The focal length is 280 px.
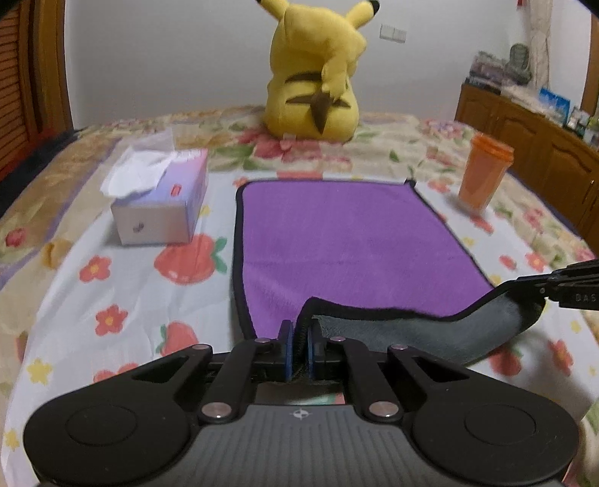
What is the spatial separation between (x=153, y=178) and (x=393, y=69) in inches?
67.91

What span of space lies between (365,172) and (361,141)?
190 mm

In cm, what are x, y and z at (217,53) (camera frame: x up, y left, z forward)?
(105.9, 45.0, 126.3)

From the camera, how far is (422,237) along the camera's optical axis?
1.143ft

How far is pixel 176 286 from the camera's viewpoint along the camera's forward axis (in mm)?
251

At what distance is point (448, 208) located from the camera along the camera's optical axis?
0.44 metres

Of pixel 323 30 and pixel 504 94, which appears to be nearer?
pixel 323 30

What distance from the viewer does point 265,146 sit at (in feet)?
1.95

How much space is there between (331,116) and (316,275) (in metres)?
0.47

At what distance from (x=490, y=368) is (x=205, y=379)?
0.25 m

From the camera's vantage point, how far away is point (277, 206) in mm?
371

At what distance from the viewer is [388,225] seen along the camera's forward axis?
361 millimetres

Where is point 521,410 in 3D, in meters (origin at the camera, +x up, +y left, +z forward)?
(-0.040, -0.055, 0.044)

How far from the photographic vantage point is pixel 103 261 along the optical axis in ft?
0.86

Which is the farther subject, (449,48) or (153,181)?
(449,48)

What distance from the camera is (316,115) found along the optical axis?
0.59 m

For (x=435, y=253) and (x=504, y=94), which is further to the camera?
(x=504, y=94)

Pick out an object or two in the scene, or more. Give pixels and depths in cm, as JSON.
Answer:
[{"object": "yellow plush toy", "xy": [315, 78], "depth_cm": 57.2}, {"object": "purple towel", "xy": [338, 233], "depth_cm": 33.3}, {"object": "grey underside", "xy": [433, 336], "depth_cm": 19.2}, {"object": "tissue box", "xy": [163, 199], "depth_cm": 26.7}, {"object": "wooden cabinet", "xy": [528, 150], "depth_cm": 108.9}]
